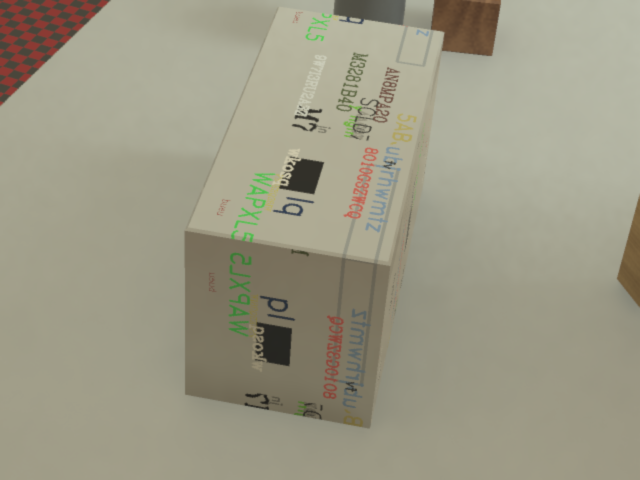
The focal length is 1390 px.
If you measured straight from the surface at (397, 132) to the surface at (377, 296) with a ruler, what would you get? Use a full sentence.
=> The Euclidean distance from the surface at (397, 132) to the surface at (377, 296) measures 6.5 cm.
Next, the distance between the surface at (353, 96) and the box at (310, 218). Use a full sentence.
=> The distance from the surface at (353, 96) to the box at (310, 218) is 6.6 cm.
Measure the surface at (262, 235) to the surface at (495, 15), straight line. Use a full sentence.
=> The surface at (262, 235) and the surface at (495, 15) sit about 23.9 cm from each other.
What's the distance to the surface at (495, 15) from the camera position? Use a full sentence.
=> The distance from the camera to the surface at (495, 15) is 60.5 cm.
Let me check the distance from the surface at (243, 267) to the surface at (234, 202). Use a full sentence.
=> A straight line from the surface at (243, 267) to the surface at (234, 202) would be 2.0 cm long.
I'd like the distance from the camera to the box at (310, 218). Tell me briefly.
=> The depth at the box at (310, 218) is 41.4 cm.
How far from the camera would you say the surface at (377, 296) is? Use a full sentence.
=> The surface at (377, 296) has a depth from the camera of 41.0 cm.
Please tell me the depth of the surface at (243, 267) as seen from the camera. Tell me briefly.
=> The surface at (243, 267) sits 41.3 cm from the camera.
